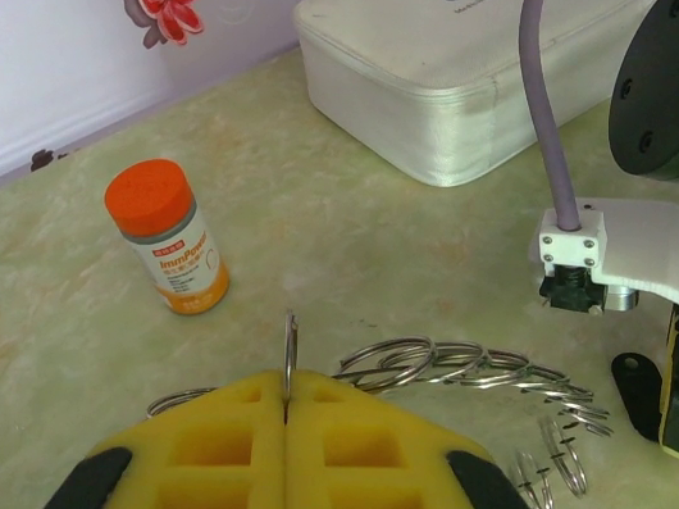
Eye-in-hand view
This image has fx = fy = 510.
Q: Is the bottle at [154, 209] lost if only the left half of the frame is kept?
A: no
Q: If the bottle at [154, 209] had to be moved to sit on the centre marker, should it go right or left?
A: right
